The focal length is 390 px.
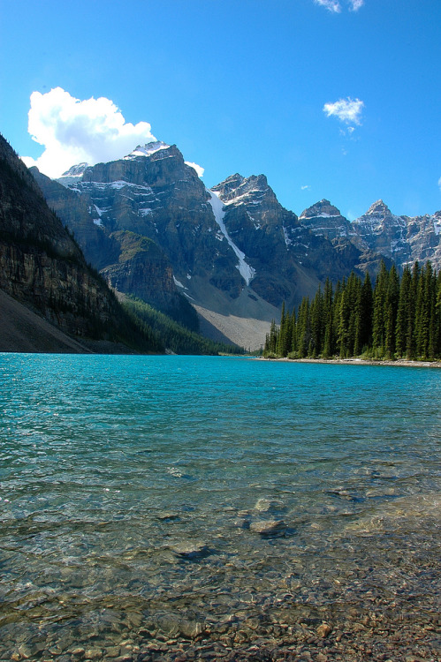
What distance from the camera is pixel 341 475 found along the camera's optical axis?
9984mm

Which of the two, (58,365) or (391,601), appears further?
(58,365)

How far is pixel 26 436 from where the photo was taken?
532 inches

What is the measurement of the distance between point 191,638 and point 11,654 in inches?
67.3

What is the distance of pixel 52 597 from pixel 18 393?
23.4 metres

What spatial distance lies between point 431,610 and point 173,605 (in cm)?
299

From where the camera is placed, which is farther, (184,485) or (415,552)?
(184,485)

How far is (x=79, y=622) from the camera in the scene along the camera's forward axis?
13.9ft

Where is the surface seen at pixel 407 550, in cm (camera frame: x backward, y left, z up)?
(-614, -292, -342)

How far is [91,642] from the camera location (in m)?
3.94

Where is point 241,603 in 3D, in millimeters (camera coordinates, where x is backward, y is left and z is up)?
(-4672, -251, -3229)

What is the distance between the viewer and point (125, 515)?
723cm

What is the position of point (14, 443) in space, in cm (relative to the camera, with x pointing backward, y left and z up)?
(-1238, 646, -353)

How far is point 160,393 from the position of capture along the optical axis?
2848cm

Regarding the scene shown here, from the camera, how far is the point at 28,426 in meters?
15.1

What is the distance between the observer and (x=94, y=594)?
15.7ft

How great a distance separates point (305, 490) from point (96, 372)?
4545cm

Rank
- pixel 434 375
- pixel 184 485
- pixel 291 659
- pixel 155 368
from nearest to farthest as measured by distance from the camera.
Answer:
1. pixel 291 659
2. pixel 184 485
3. pixel 434 375
4. pixel 155 368

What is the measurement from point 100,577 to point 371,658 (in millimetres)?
3330

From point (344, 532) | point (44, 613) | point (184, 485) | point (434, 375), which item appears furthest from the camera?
point (434, 375)

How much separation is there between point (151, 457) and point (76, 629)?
7.16 meters

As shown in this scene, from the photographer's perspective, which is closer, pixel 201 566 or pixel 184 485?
pixel 201 566

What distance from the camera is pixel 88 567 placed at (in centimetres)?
539
